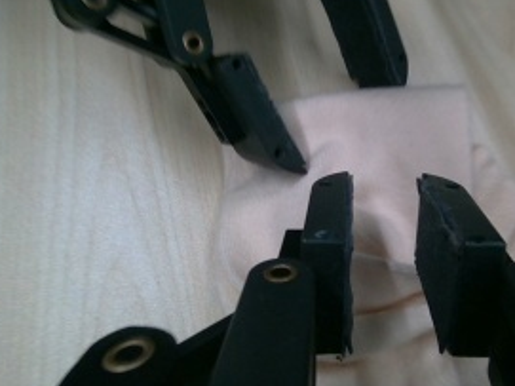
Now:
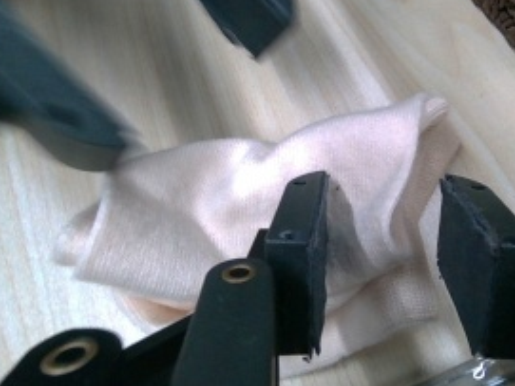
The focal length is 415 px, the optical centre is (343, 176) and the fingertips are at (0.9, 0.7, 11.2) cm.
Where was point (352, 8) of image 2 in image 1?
[462, 46]
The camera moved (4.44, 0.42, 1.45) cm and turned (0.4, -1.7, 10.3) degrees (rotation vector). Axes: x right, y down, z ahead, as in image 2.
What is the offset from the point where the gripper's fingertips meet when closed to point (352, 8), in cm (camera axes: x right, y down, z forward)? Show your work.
In image 1: (462, 46)
Lens distortion: small
Corrected for the turn = (462, 46) rotated by (-0.4, 1.7, -10.3) degrees = (450, 28)
Parallax in x = 450 - 352 = 98 px
Pixels from centre = 450 - 343 = 107 px
Depth = (focal length × move right - pixels from centre × move ahead) / parallax = (415 × 4.44 - 107 × 1.45) / 98 = (1842.6 - 155.15) / 98 = 1687.45 / 98 = 17.2 cm
Right of the camera = (x - centre x) × depth / focal length = (352 - 343) × 17.2 / 415 = 0.4 cm
Down from the camera = (y - centre y) × depth / focal length = (8 - 176) × 17.2 / 415 = -7.0 cm
From the fingertips = (right, down, depth) - fingertips = (0.4, -7.0, 17.2) - (0.9, 0.7, 11.2) = (-0.5, -7.7, 6.0) cm
Is that point where the fingertips would close? no
